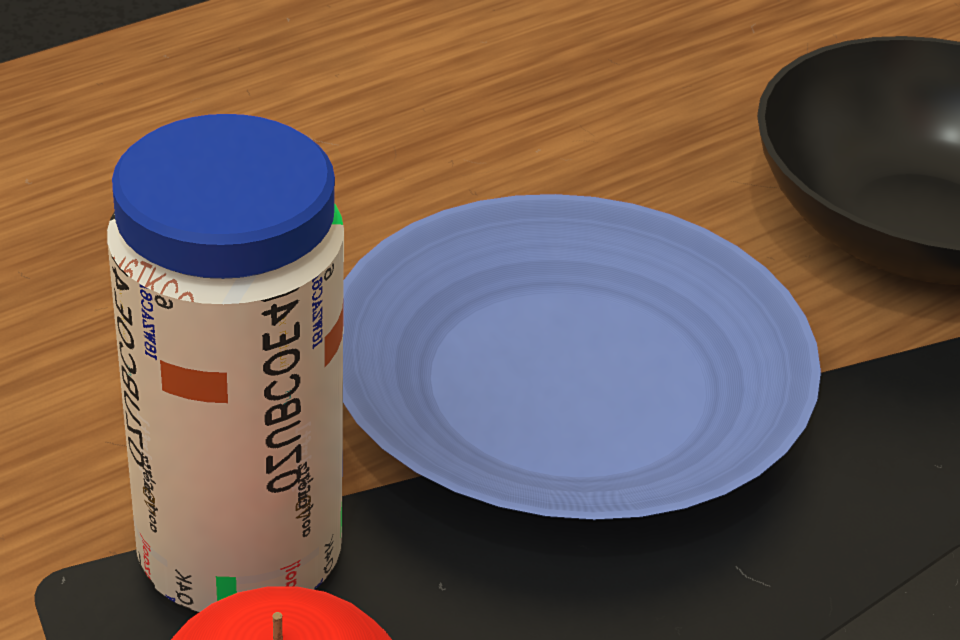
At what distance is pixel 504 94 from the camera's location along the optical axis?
831mm

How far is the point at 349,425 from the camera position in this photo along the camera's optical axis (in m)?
0.663

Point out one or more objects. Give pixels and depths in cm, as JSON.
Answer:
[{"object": "jar", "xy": [230, 354], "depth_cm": 51.6}]

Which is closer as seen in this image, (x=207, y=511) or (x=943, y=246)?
(x=207, y=511)

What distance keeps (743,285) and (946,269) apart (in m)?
0.075

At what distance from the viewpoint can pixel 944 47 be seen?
799 mm

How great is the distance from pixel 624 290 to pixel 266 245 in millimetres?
246

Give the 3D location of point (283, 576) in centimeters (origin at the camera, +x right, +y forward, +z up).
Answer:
(-6.0, 57.9, -7.9)

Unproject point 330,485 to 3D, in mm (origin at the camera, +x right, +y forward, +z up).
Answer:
(-46, 575, -51)

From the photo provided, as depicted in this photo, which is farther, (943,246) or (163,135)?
(943,246)

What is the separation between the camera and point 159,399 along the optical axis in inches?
20.98

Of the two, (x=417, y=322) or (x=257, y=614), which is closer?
(x=257, y=614)

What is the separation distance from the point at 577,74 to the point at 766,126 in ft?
0.412

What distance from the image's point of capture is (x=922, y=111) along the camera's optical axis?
2.641ft

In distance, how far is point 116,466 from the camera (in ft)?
2.103

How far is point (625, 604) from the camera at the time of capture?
1.983 ft

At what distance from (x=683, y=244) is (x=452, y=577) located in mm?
180

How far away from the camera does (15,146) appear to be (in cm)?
78.1
